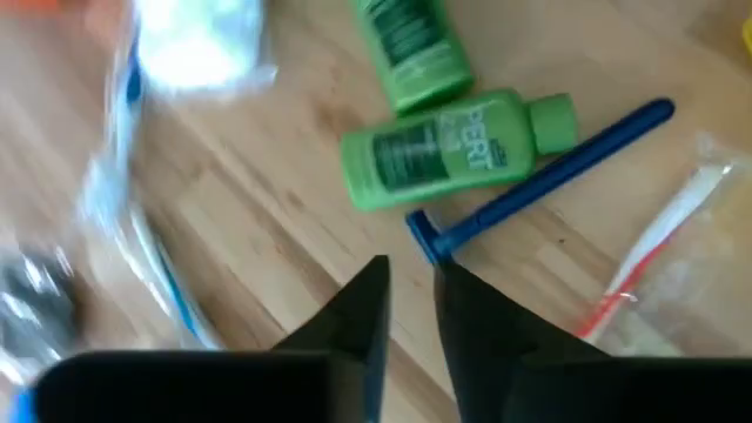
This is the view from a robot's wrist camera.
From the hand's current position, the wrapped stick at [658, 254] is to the right.
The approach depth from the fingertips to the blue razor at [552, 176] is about 61 mm.
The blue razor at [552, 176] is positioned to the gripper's right.
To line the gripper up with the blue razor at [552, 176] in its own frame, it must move 15 mm up.
